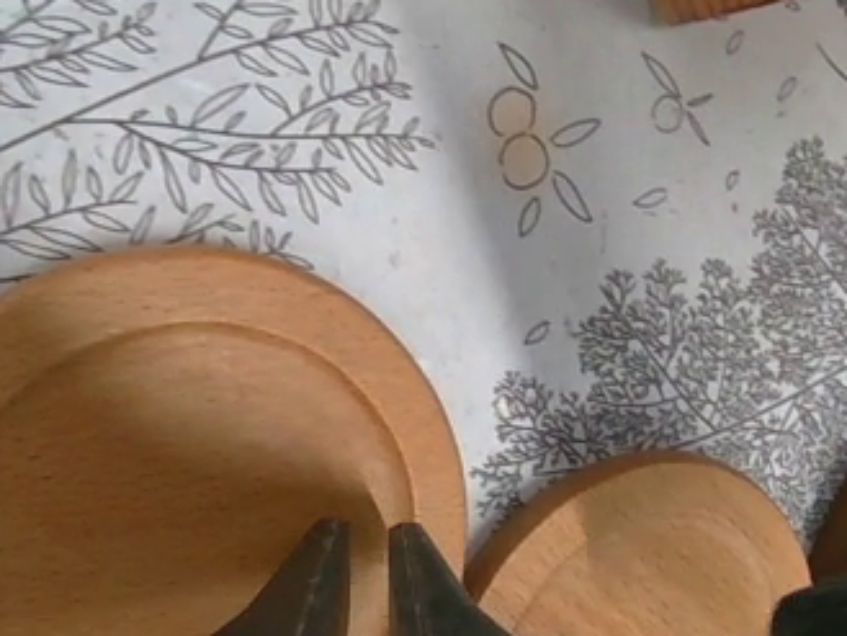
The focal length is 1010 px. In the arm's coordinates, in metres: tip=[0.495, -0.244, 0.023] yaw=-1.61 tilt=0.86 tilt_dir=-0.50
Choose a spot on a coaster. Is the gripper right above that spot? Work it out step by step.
Coaster: at (86, 482)
Going straight down, the gripper lands at: (334, 524)
Gap right in the image: about -0.039 m
Gap up in the image: about 0.011 m
Image right, in the arm's axes = (cos(yaw), sin(yaw)) = (cos(-1.61), sin(-1.61)) = (-0.039, -0.999)
Image up, in the arm's axes = (-sin(yaw), cos(yaw)) = (0.999, -0.039)
Move = gap right * image right + gap up * image up = -0.039 * (-0.039, -0.999) + 0.011 * (0.999, -0.039) = (0.013, 0.039) m
Target = tip + move = (0.495, -0.244) + (0.013, 0.039) = (0.508, -0.205) m
Length of the move = sqrt(0.013^2 + 0.039^2) = 0.041 m
Lined up (within 0.02 m)? 0.041 >= 0.02, so no
